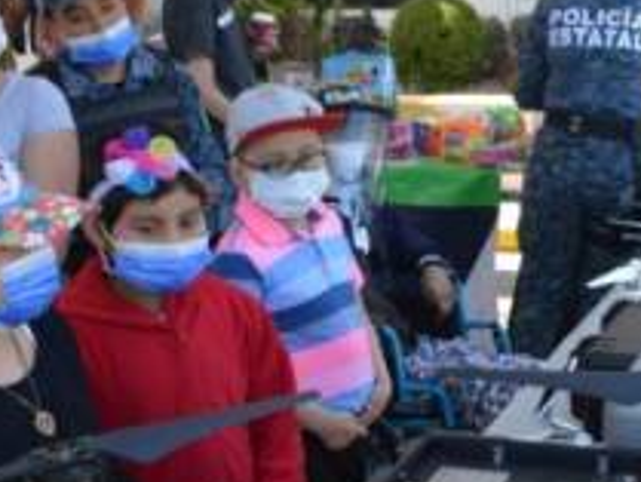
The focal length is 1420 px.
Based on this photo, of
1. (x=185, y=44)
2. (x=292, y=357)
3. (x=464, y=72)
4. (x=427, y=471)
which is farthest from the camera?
(x=464, y=72)

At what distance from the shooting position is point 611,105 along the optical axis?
19.3ft

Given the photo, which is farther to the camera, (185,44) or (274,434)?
(185,44)

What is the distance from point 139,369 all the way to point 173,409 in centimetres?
10

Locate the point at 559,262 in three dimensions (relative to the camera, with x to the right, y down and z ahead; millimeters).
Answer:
(1021, 89, 6035)

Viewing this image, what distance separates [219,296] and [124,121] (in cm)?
151

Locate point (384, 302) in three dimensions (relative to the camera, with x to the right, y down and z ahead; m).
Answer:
(0.20, 0.19, 4.51)

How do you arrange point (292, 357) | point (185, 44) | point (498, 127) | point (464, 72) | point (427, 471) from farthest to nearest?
point (464, 72) → point (498, 127) → point (185, 44) → point (292, 357) → point (427, 471)

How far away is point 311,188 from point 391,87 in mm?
3202

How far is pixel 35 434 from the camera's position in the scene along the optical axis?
2.38 metres

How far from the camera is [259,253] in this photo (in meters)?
3.51

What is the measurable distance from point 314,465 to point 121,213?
100cm

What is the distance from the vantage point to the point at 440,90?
454 inches

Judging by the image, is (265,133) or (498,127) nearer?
(265,133)

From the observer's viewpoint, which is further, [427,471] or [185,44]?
[185,44]

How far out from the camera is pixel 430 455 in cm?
277

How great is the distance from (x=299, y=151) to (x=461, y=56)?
8.02 metres

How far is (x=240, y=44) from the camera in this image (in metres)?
6.39

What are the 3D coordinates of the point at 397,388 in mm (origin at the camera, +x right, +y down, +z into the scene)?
(223, 430, 4161)

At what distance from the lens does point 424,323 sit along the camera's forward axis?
4.75m

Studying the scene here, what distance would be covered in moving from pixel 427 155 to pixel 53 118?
4398mm

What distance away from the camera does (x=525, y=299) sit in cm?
613

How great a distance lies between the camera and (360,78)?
6522 mm
